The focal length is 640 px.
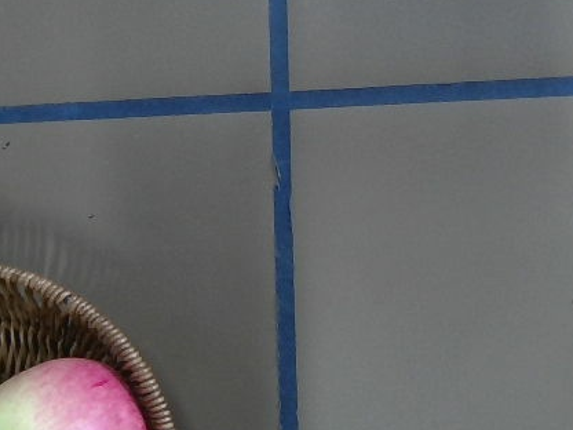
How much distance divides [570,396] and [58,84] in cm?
32.6

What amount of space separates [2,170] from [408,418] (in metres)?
0.266

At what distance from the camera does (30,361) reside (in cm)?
36.0

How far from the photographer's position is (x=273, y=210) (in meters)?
0.348

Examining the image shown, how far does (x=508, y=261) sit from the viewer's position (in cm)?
33.0

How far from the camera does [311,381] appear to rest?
346 millimetres

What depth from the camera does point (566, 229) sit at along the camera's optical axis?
0.326m

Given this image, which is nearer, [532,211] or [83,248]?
[532,211]

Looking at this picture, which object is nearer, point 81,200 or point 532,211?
point 532,211

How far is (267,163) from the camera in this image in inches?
13.70

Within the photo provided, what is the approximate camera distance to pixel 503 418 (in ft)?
1.091

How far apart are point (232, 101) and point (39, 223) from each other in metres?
0.130

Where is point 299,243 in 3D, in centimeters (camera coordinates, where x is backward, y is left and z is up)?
(-34.6, -0.7, -1.5)

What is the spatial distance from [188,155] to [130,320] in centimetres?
9.8

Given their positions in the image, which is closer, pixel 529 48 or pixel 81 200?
pixel 529 48

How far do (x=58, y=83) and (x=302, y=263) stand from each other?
17.2 cm

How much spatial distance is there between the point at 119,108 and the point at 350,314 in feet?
0.565

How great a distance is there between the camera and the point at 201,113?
1.158ft

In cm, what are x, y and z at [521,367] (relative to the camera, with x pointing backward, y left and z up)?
(-33.1, -12.3, -8.0)

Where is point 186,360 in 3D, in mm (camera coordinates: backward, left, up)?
(-355, 55, -80)

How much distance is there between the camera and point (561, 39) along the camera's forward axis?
0.325 m
